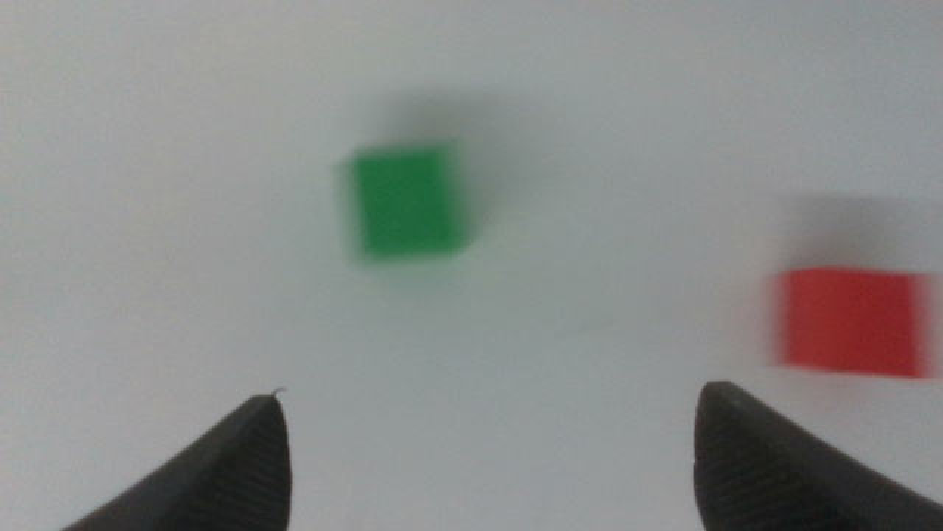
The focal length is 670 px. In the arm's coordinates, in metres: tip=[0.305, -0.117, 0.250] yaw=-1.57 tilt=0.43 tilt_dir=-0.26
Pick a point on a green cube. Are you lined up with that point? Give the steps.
Green cube: at (404, 186)
Spot straight below the gripper: (432, 348)
Gap right in the image: about -0.013 m
Gap up in the image: about 0.078 m
Image right, in the arm's axes = (cos(yaw), sin(yaw)) = (cos(-1.57), sin(-1.57)) = (0.001, -1.000)
Image up, in the arm's axes = (-sin(yaw), cos(yaw)) = (1.000, 0.001)
Move = gap right * image right + gap up * image up = -0.013 * (0.001, -1.000) + 0.078 * (1.000, 0.001) = (0.078, 0.013) m
New position = tip + move = (0.305, -0.117) + (0.078, 0.013) = (0.383, -0.104) m
Distance to move = sqrt(0.078^2 + 0.013^2) = 0.079 m
Lined up (within 0.02 m)? 0.079 >= 0.02, so no
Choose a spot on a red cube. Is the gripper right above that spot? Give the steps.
Red cube: at (852, 326)
Spot straight below the gripper: (432, 348)
Gap right in the image: about 0.185 m
Gap up in the image: about 0.008 m
Image right, in the arm's axes = (cos(yaw), sin(yaw)) = (cos(-1.57), sin(-1.57)) = (0.001, -1.000)
Image up, in the arm's axes = (-sin(yaw), cos(yaw)) = (1.000, 0.001)
Move = gap right * image right + gap up * image up = 0.185 * (0.001, -1.000) + 0.008 * (1.000, 0.001) = (0.008, -0.185) m
New position = tip + move = (0.305, -0.117) + (0.008, -0.185) = (0.313, -0.302) m
Distance to move = sqrt(0.008^2 + (-0.185)^2) = 0.185 m
Lined up (within 0.02 m)? 0.185 >= 0.02, so no
